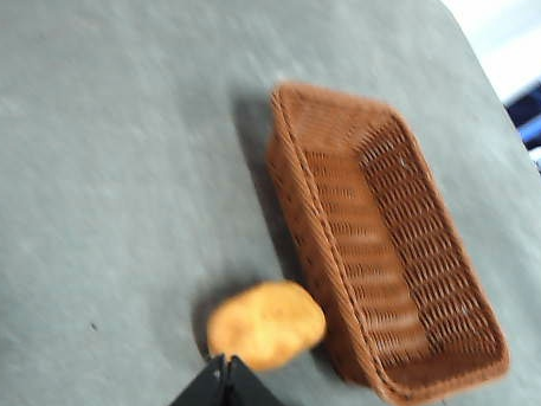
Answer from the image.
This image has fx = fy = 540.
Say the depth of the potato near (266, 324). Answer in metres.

~0.349 metres

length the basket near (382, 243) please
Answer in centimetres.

~28.4 centimetres

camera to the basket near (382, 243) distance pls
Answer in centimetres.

~54.1 centimetres

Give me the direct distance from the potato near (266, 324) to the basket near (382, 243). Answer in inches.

~9.5 inches

